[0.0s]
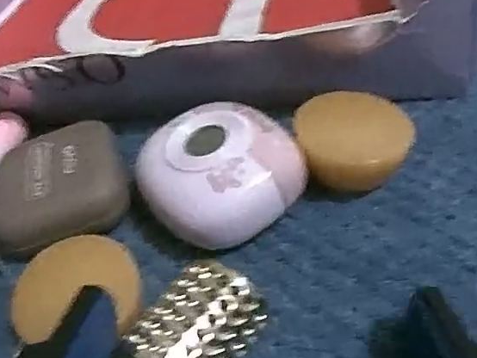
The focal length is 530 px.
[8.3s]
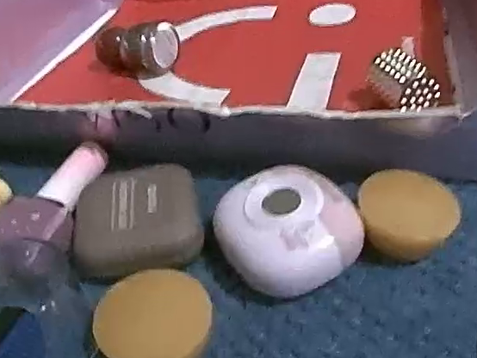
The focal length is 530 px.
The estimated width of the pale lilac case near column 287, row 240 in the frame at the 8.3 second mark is 46 millimetres.
